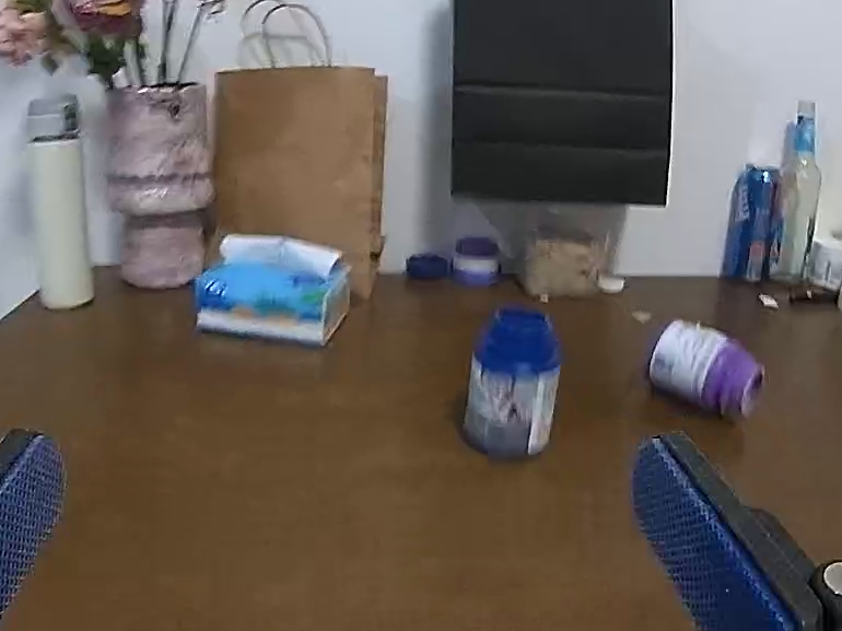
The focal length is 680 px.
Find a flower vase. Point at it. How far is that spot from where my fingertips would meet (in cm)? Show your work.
Where the fingertips would meet: pixel (343, 414), depth ≈ 13.1 cm
Flower vase: pixel (159, 127), depth ≈ 72.3 cm
Ahead = object depth − fingertip depth = 72.3 − 13.1 = 59.2 cm
Right of the fingertips ≈ -20.6 cm
Down from the fingertips ≈ -15.9 cm
Total distance = √(ahead² + right² + down²) = √(59.2² + (-20.6)² + (-15.9)²) = 64.7 cm
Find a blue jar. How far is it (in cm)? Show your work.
Location: (511, 399)
Edge pixels: (502, 458), (523, 308)
Apparent span = √((523 − 502)² + (458 − 308)²) = 151 px
Actual span ≈ 10.6 cm
Distance = focal length × actual span ÷ apparent span = 680 × 10.6 ÷ 151 = 47.7 cm
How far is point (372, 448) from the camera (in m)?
0.465
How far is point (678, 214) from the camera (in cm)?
84.8
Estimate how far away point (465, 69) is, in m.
0.703
